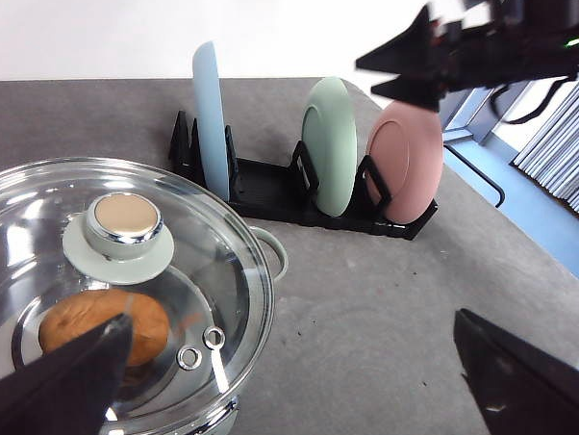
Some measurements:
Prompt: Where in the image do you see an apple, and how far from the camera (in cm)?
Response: The camera can't see the apple from here.

Prompt: What is the depth value of the spot at x=212, y=172?
Response: Depth: 52 cm.

Prompt: Which sits closer to the camera, the lid at pixel x=124, y=276 or the spot at x=162, y=102, in this frame?
Response: The lid at pixel x=124, y=276, I think.

